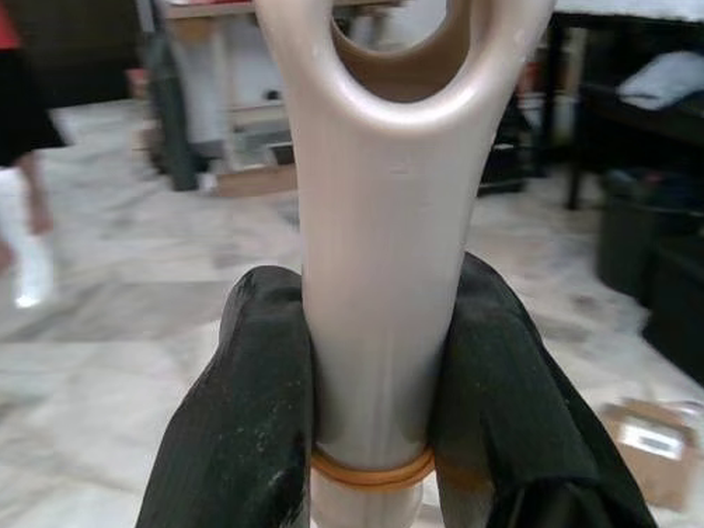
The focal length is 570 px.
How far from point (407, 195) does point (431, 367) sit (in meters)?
0.028

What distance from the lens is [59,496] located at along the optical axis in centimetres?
100.7

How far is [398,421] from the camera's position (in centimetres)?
8.3

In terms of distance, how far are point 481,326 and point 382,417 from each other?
0.064ft

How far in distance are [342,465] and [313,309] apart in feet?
0.090

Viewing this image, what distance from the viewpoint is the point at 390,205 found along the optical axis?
6.4 centimetres

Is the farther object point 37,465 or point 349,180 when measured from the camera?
point 37,465

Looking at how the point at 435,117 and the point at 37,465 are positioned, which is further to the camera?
the point at 37,465

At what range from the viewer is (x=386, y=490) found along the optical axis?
3.56 inches

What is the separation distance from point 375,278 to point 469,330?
17 mm

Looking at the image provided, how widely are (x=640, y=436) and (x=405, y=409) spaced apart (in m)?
1.076

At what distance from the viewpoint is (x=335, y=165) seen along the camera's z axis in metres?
0.064

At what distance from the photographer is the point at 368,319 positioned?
72mm

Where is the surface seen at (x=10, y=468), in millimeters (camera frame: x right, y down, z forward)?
(-653, 390, 1063)

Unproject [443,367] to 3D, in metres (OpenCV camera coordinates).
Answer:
(0.013, 0.014, 0.081)

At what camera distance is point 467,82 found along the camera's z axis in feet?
0.202

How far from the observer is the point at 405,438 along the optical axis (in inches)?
3.39

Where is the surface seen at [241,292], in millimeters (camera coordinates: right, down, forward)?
(-20, 5, 104)

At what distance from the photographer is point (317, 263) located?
7.2cm
